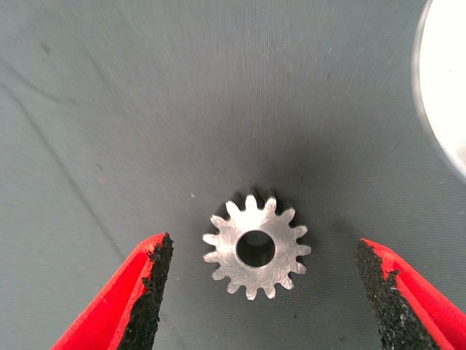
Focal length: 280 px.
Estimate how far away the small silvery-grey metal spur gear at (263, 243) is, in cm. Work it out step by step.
Real size: about 3.5 cm
Endpoints: (219, 264), (302, 226)
Apparent size = sqrt((302 - 219)^2 + (264 - 226)^2) = 91 px
Depth = focal length * real size / apparent size = 280 * 3.5 / 91 = 10.8 cm
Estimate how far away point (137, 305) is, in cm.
6.8
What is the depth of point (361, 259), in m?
0.10
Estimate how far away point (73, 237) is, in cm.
13.7
